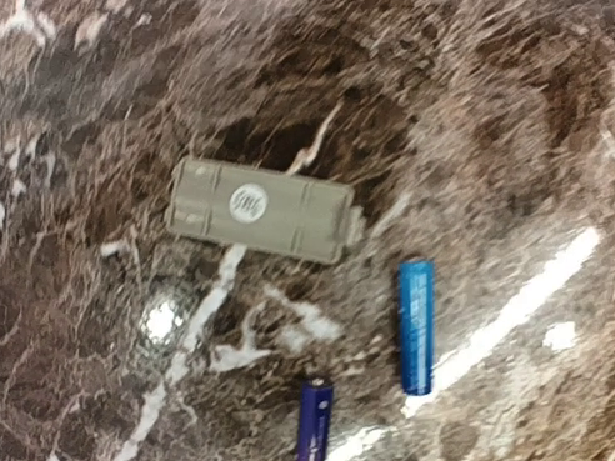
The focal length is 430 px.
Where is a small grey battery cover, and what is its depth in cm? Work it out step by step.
Position in the image: (290, 215)
Edge pixels: (172, 192), (361, 229)
Size in the image = √((361 - 172)² + (229 - 192)²) = 193 px
Physical size ≈ 6.1 cm
Distance = focal length · physical size / size in the image = 430 · 6.1 / 193 = 13.6 cm
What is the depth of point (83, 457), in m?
0.137
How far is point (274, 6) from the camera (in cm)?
12.3
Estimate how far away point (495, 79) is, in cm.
12.8
